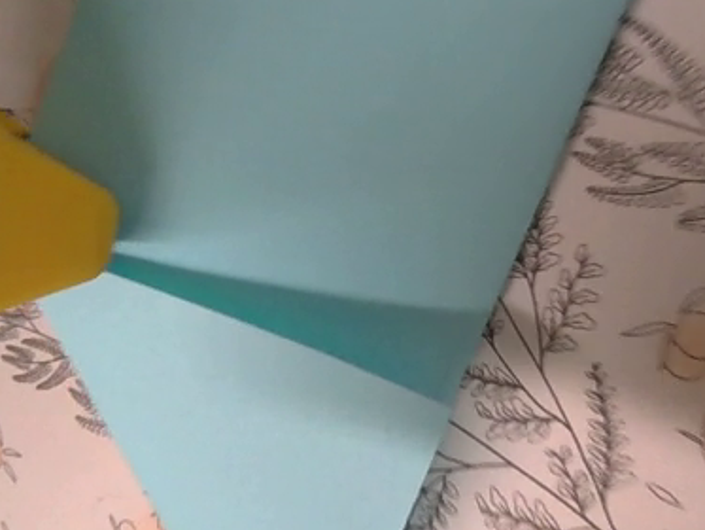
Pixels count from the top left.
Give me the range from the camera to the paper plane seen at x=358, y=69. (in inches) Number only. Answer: 6
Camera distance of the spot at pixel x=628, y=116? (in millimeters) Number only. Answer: 149
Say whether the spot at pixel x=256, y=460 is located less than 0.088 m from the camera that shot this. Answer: No.
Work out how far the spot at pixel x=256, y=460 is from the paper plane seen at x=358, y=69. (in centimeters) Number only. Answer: 9
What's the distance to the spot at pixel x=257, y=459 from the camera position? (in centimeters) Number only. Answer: 17
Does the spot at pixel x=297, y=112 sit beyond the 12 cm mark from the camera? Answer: Yes.
